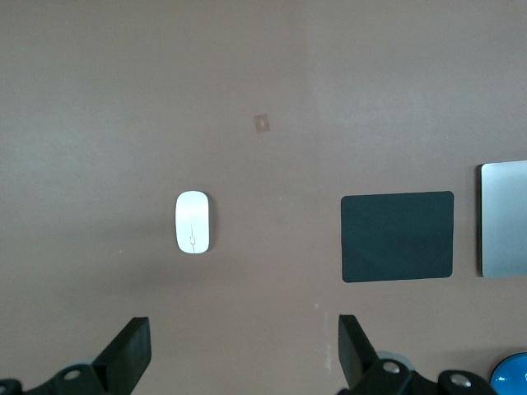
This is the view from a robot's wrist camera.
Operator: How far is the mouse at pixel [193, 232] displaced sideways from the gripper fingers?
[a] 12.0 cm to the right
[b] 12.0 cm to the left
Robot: b
